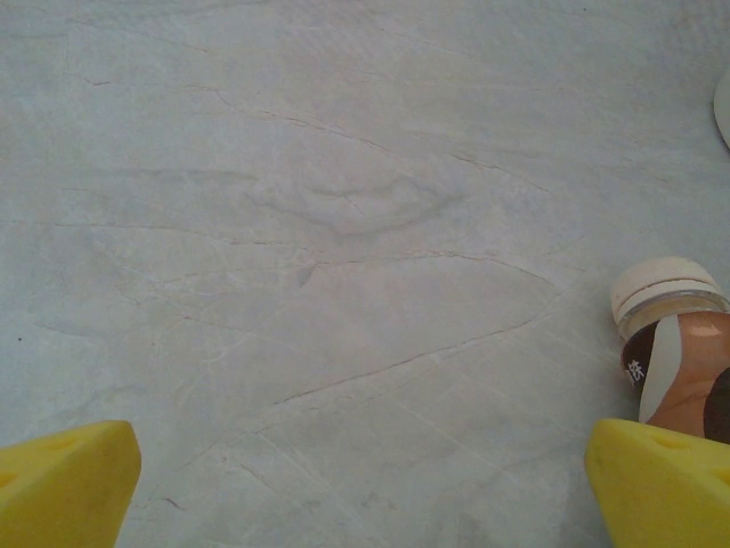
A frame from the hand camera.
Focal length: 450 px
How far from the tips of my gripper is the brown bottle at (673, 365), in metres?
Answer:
0.097
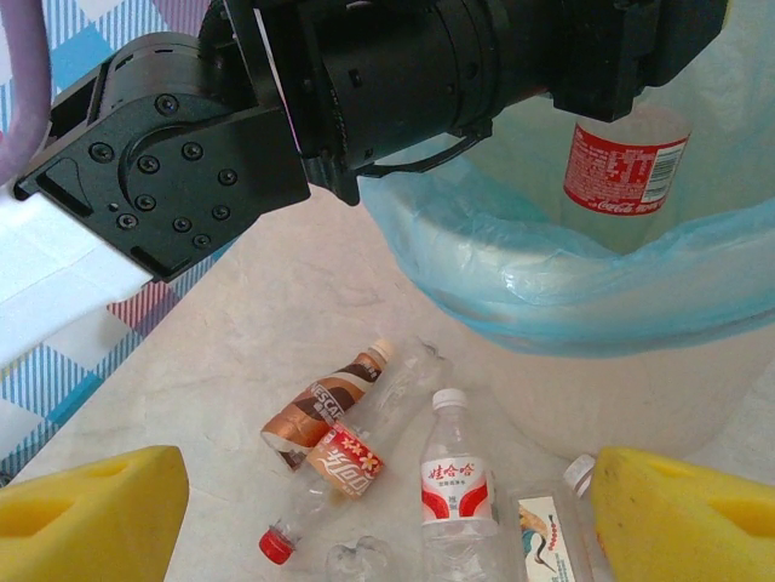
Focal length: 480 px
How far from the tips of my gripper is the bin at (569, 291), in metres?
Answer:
0.124
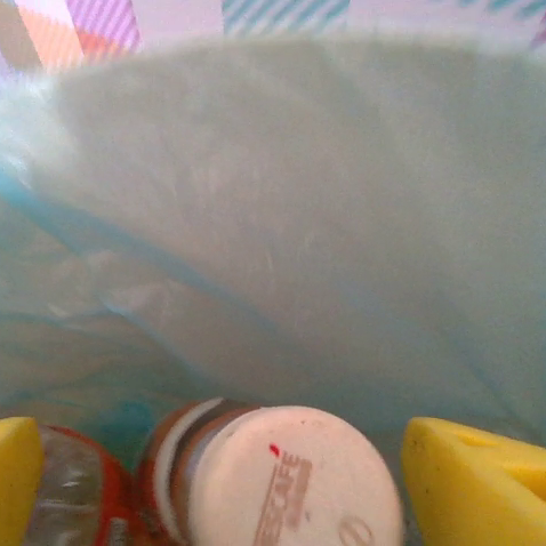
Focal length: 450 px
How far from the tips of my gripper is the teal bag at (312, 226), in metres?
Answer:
0.070
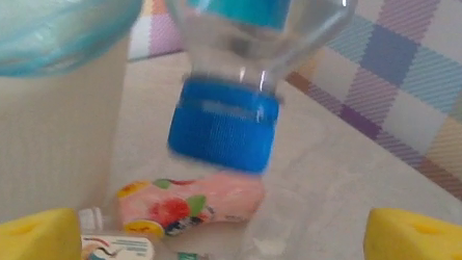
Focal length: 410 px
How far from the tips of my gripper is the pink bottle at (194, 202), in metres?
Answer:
0.359
